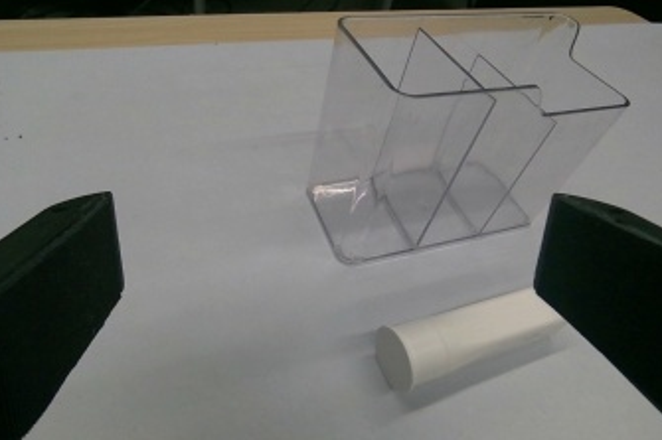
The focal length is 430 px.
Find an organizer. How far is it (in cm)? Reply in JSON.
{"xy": [467, 115], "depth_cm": 16.9}
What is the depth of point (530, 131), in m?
0.188
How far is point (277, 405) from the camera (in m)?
0.171
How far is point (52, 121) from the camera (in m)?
0.272
